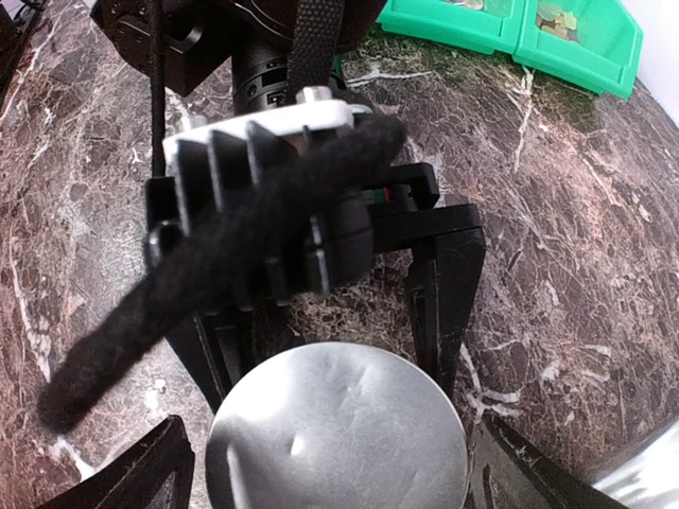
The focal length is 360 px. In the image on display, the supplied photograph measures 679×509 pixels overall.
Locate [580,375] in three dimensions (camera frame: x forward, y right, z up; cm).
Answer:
(17.0, 14.7, -7.0)

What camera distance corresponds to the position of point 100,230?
0.204 metres

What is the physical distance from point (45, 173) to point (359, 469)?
298mm

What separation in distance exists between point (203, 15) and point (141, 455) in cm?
15.9

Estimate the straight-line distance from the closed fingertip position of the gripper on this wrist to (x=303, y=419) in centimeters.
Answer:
1.2

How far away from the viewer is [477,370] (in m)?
0.174

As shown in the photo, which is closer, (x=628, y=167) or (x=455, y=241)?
(x=455, y=241)

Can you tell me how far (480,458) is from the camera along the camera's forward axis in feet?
0.289

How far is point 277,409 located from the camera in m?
0.103

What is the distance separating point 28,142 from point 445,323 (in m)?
0.357

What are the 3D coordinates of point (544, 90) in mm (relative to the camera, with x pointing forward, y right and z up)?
(258, 189, 145)

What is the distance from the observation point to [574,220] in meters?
0.209

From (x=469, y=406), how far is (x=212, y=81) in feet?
0.934

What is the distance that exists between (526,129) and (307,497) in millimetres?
272

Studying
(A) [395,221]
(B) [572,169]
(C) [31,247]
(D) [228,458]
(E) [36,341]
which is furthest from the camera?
(B) [572,169]

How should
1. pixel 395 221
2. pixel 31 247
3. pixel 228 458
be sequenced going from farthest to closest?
1. pixel 31 247
2. pixel 395 221
3. pixel 228 458

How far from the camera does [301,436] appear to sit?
99 millimetres

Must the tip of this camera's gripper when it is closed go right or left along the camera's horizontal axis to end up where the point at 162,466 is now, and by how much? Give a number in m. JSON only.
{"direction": "left", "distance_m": 0.043}

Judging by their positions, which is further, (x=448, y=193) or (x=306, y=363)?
(x=448, y=193)

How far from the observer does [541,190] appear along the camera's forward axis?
21.7 cm

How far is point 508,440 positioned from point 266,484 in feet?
0.230

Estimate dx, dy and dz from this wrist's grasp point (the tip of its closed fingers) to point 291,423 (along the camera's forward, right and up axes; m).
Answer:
(0.007, -0.012, 0.001)

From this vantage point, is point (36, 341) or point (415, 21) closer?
point (36, 341)

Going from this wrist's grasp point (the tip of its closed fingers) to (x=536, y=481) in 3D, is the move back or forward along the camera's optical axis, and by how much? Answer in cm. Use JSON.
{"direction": "back", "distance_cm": 3.6}

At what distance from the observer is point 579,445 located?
0.154m

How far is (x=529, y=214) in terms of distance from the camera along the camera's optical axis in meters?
0.210

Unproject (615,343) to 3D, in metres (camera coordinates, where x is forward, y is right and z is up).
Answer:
(0.176, 0.181, -0.055)
